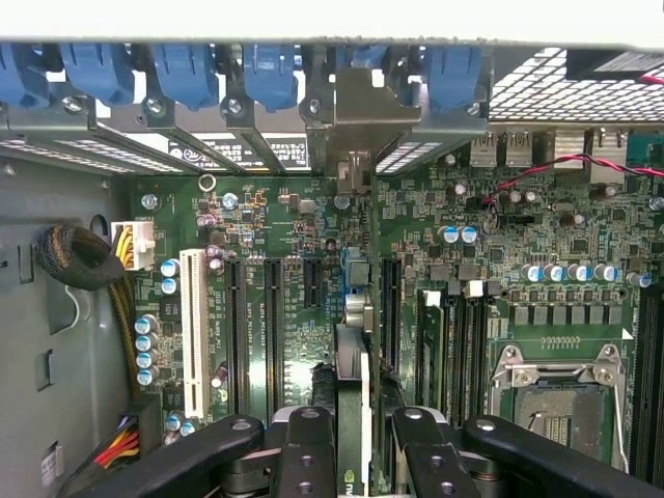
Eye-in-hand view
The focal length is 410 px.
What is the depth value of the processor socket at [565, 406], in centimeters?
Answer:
22.5 centimeters
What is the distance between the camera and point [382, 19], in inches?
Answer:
2.5 inches
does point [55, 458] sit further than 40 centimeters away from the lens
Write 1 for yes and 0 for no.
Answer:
0
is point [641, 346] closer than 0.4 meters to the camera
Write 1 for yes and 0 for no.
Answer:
1
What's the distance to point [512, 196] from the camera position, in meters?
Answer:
0.206 meters
